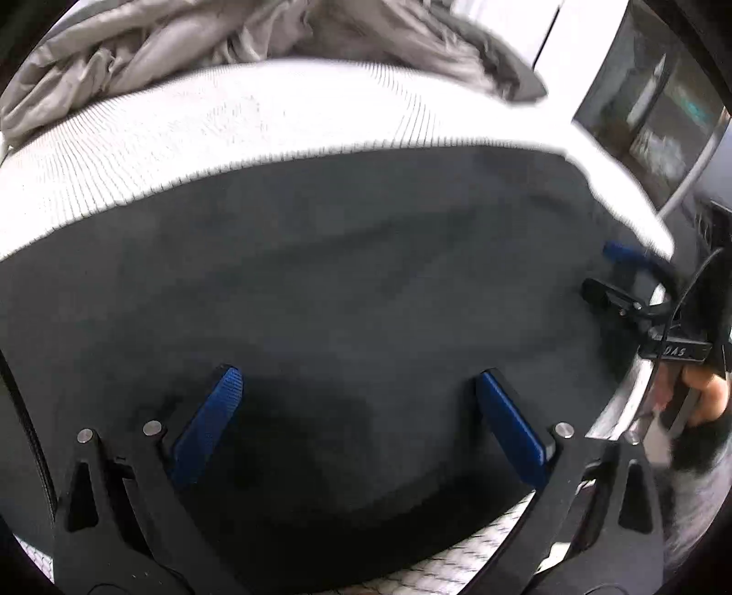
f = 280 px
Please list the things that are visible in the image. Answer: Visible are a dark cloth, a white ribbed surface, crumpled grey fabric, gripper fingers with blue pads, a second black device, part of a hand and some cables.
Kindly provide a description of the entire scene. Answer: A large dark cloth lies on a white, ribbed surface, with crumpled grey fabric behind it. Two black gripper fingers with blue pads extend into the foreground. On the right, a hand is beside another black device that also has a blue pad.
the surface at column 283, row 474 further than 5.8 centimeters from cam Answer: yep
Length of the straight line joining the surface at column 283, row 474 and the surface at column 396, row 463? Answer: 5.3 centimeters
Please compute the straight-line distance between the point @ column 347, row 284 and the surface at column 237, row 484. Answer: 12.4 centimeters
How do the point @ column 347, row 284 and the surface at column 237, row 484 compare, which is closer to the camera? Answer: the surface at column 237, row 484
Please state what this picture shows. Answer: The picture shows a dark cloth spread over a white, ribbed surface, viewed from above a gripper with blue pads on its fingers.
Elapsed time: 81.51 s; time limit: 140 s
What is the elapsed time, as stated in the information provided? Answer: The elapsed time is 81.51 s.
